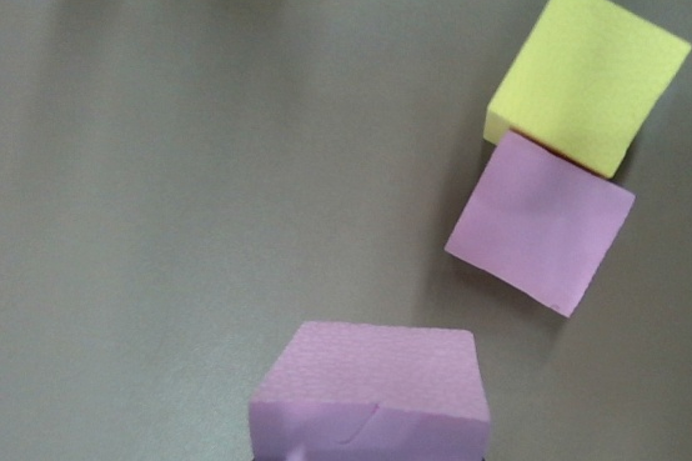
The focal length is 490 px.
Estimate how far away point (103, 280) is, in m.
0.28
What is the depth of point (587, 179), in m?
0.21
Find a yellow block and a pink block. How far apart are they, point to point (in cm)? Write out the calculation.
Yellow block: pixel (592, 69), depth ~ 20.2 cm
Pink block: pixel (540, 223), depth ~ 21.2 cm
Difference across the image ~ 6.6 cm
Depth difference = 21.2 - 20.2 = 1.0 cm
Straight-line distance = sqrt(difference across the image**2 + depth difference**2) = sqrt(6.6**2 + 1.0**2) = 6.7 cm
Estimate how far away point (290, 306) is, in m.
0.28
